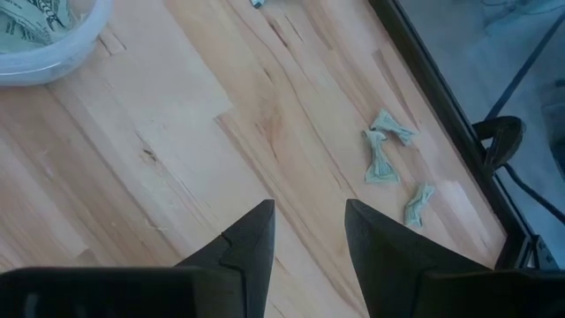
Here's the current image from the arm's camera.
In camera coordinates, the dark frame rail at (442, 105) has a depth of 34.5 centimetres.
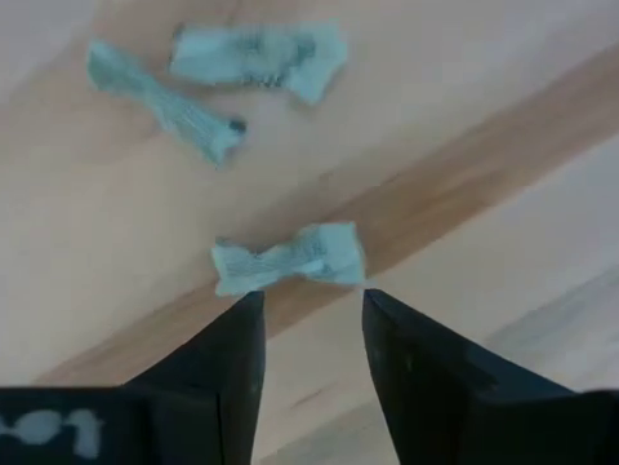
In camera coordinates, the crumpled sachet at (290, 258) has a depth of 14.8 centimetres.
